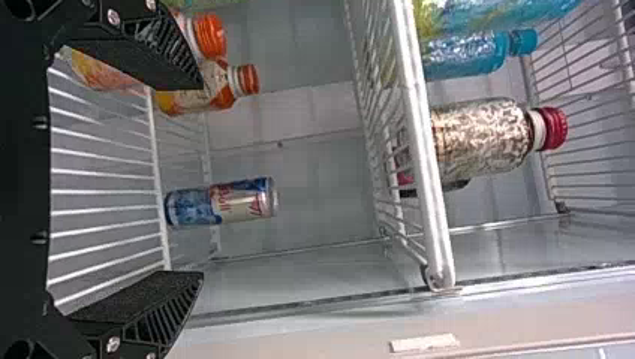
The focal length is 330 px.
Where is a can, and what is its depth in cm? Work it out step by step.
Position in the image: (222, 202)
Endpoints: (165, 212), (273, 195)
Size in pixels = √((273 - 165)² + (212 - 195)²) = 109 px
Actual size ≈ 13.4 cm
Depth = focal length · actual size / size in pixels = 330 · 13.4 / 109 = 40.6 cm
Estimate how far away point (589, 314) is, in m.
0.178
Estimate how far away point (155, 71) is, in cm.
15.4
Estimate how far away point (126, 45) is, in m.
0.129
